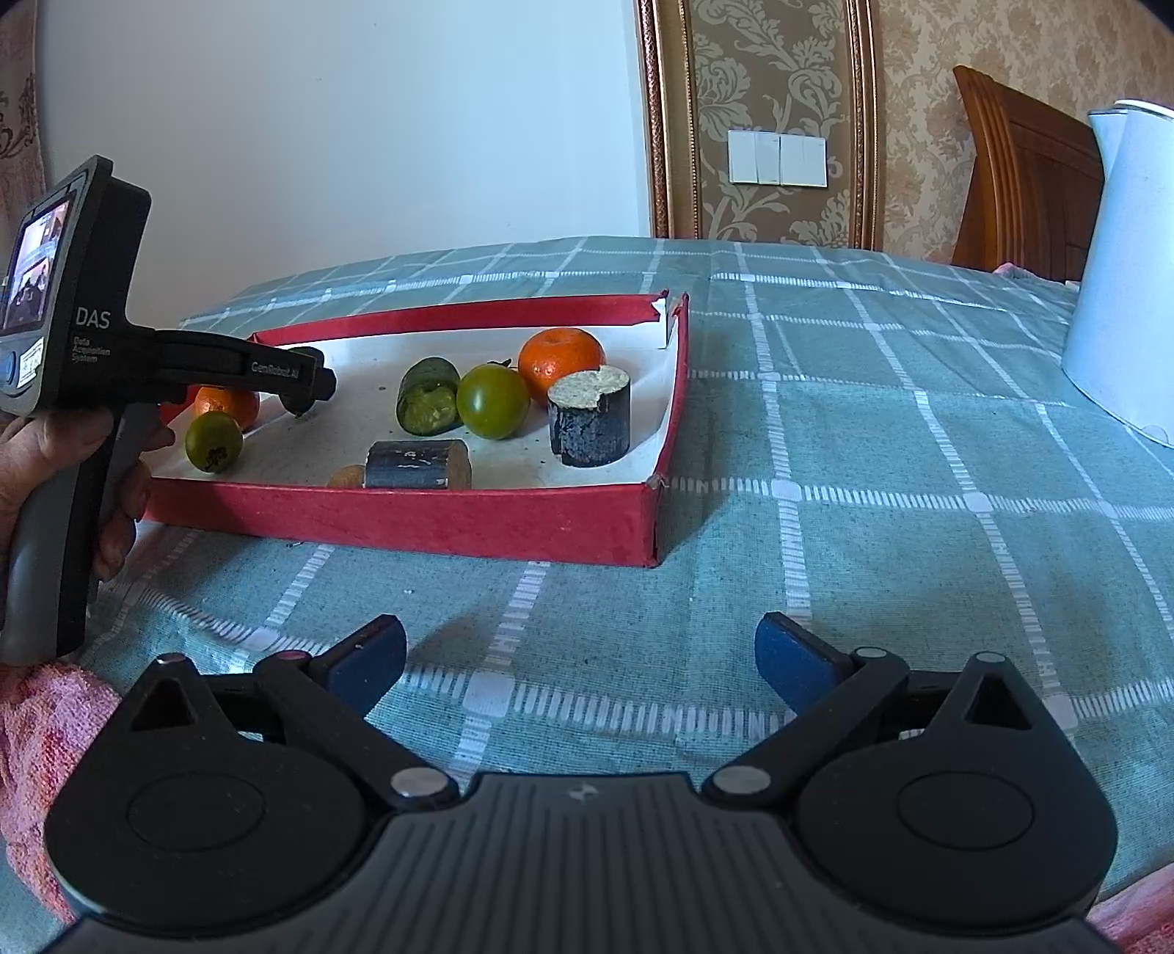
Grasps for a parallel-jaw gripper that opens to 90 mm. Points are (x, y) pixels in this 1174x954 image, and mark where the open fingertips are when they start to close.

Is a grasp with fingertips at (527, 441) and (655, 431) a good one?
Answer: Yes

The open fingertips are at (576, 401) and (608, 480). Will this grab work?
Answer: Yes

